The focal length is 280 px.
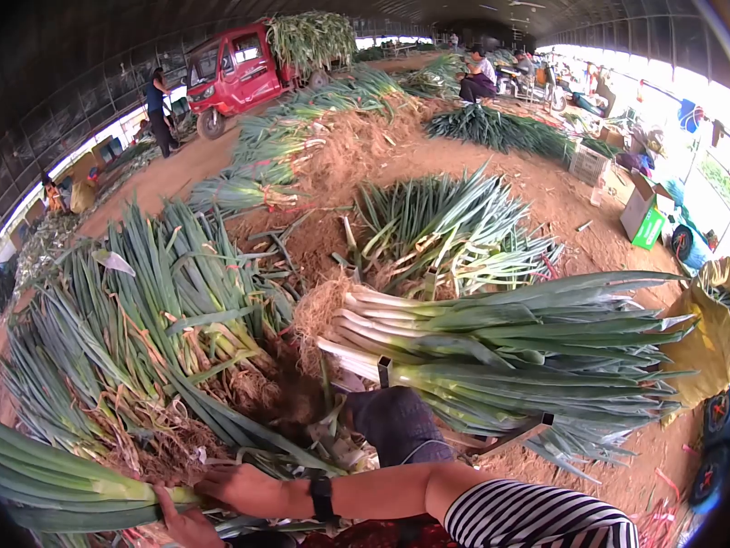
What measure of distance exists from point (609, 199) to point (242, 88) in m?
4.169

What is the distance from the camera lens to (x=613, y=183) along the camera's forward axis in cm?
175.7

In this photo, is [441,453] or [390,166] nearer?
[441,453]

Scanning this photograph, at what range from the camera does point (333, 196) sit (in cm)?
174.7

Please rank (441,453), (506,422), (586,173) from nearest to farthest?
(441,453) < (506,422) < (586,173)

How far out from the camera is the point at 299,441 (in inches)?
30.83

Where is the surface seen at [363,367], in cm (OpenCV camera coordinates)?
(-0.3, 25.2, 72.8)

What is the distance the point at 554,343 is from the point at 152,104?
430.6cm

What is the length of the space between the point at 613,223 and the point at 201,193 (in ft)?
10.073

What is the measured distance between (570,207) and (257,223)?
218.0 centimetres

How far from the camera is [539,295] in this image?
49.5 cm

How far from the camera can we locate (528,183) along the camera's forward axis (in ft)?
5.709

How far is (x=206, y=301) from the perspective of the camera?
2.571ft

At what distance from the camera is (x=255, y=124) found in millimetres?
1856

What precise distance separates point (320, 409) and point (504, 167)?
2.044 metres

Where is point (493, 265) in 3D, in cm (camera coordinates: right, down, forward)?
(56.4, -3.3, 114.2)

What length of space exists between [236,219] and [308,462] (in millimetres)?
1570

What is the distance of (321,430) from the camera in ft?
2.441

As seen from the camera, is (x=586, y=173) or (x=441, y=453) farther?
(x=586, y=173)

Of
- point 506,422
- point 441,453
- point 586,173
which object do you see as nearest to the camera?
point 441,453

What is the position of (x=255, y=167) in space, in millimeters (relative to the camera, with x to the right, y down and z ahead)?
(-763, -739, 1744)

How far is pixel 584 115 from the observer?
3167mm

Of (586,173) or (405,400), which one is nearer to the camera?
(405,400)
